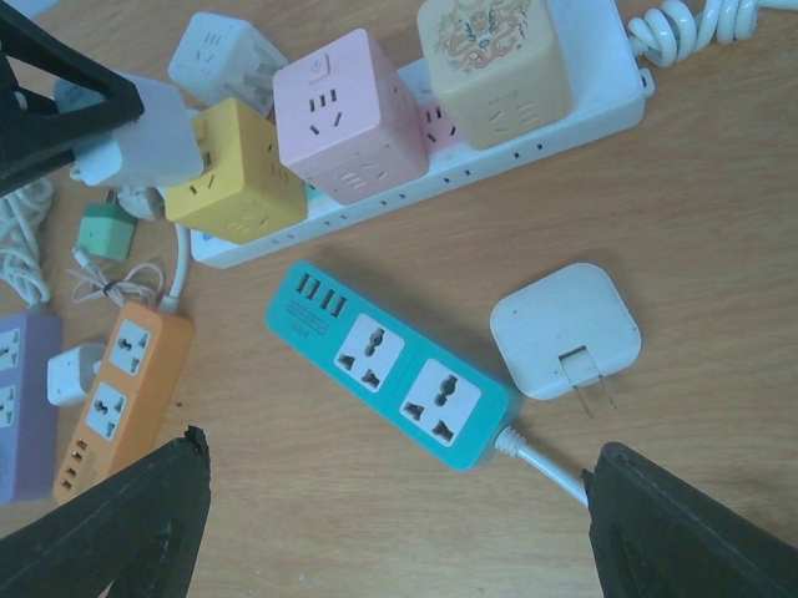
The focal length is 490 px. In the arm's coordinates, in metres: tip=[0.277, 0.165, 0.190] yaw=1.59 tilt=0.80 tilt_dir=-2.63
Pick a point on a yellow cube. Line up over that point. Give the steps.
Yellow cube: at (245, 198)
Where the gripper would land: (550, 434)
Offset right in the picture ≈ -0.142 m
Offset up in the picture ≈ 0.125 m
Picture right, in the arm's axes = (cos(yaw), sin(yaw)) = (cos(1.59), sin(1.59)) = (-0.019, 1.000)
Picture up, in the arm's axes = (-sin(yaw), cos(yaw)) = (-1.000, -0.019)
Move = offset right * picture right + offset up * picture up = -0.142 * (-0.019, 1.000) + 0.125 * (-1.000, -0.019) = (-0.122, -0.144) m
New position = tip + move = (0.277, 0.165) + (-0.122, -0.144) = (0.155, 0.021) m
Length of the move = sqrt((-0.122)^2 + (-0.144)^2) = 0.189 m
Lined up before moving (within 0.02 m)? 0.189 >= 0.02, so no
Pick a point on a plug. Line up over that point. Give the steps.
Plug: at (344, 106)
Where the gripper would land: (550, 434)
Offset right in the picture ≈ -0.071 m
Offset up in the picture ≈ 0.155 m
Picture right, in the arm's axes = (cos(yaw), sin(yaw)) = (cos(1.59), sin(1.59)) = (-0.019, 1.000)
Picture up, in the arm's axes = (-sin(yaw), cos(yaw)) = (-1.000, -0.019)
Move = offset right * picture right + offset up * picture up = -0.071 * (-0.019, 1.000) + 0.155 * (-1.000, -0.019) = (-0.154, -0.074) m
New position = tip + move = (0.277, 0.165) + (-0.154, -0.074) = (0.123, 0.091) m
Length of the move = sqrt((-0.154)^2 + (-0.074)^2) = 0.171 m
Lined up before moving (within 0.02 m)? 0.171 >= 0.02, so no
